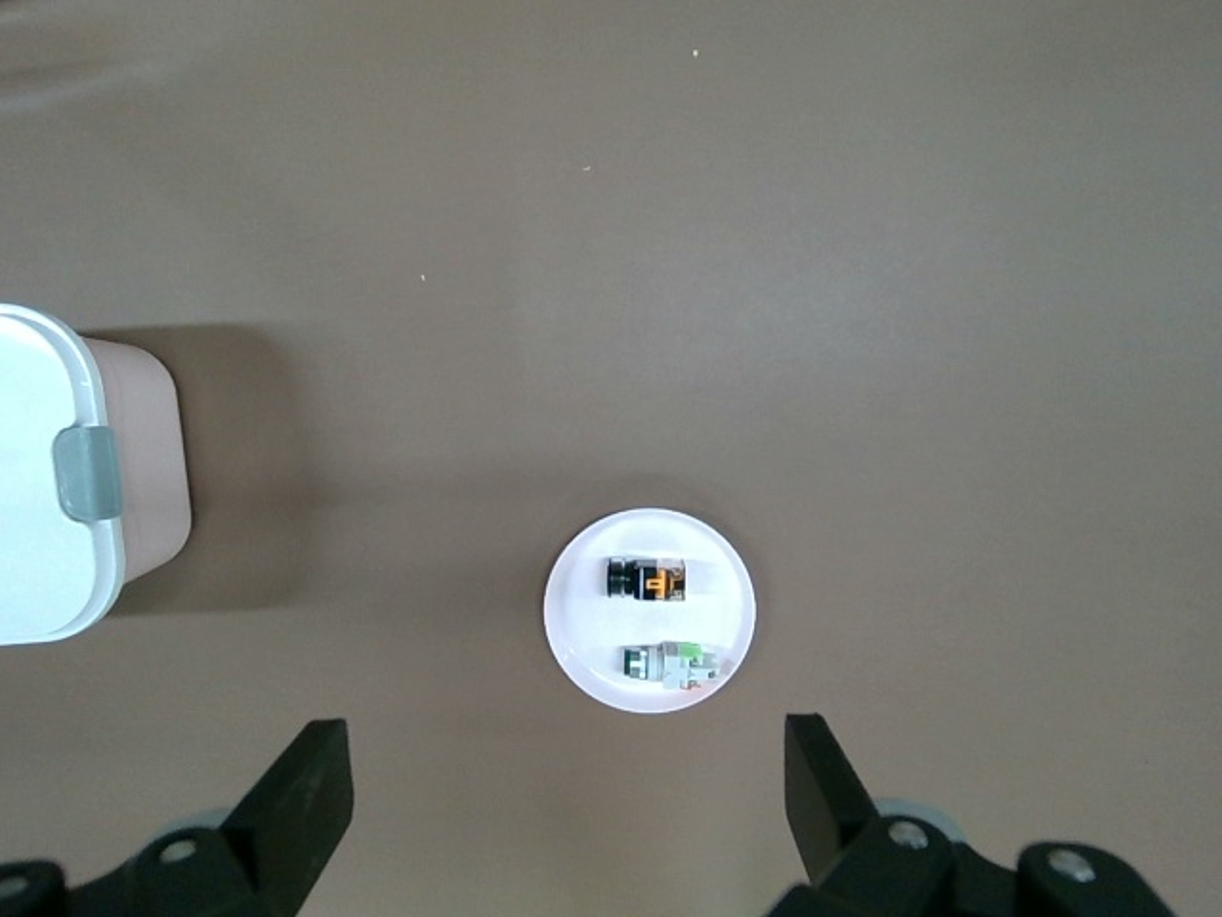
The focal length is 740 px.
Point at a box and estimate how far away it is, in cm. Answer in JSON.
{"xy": [48, 499], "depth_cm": 50.3}
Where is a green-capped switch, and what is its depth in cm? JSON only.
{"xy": [674, 667], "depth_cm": 64.7}
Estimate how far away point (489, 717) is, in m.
0.68
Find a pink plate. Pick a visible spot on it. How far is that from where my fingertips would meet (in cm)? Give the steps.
Where the fingertips would meet: pixel (566, 730), depth ≈ 16.4 cm
Pink plate: pixel (583, 642), depth ≈ 66.0 cm
Ahead = object depth - fingertip depth = 66.0 - 16.4 = 49.6 cm
Right of the fingertips ≈ -1.8 cm
Down from the fingertips ≈ 10.2 cm
Distance = √(ahead² + right² + down²) = √(49.6² + (-1.8)² + 10.2²) = 50.7 cm
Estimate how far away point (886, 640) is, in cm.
65.8
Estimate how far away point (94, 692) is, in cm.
68.7
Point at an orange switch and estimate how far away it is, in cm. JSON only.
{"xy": [652, 579], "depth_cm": 62.8}
